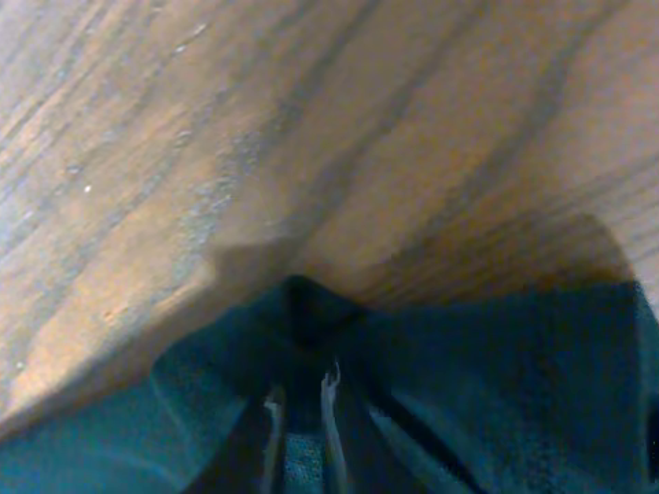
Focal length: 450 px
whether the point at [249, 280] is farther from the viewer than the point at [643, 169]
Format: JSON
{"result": true}

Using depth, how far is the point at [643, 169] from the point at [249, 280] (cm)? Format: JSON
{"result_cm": 9.0}

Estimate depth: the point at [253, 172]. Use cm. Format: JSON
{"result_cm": 11.1}

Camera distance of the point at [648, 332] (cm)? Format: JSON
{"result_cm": 9.2}

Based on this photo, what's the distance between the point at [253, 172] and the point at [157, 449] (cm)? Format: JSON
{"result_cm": 8.8}

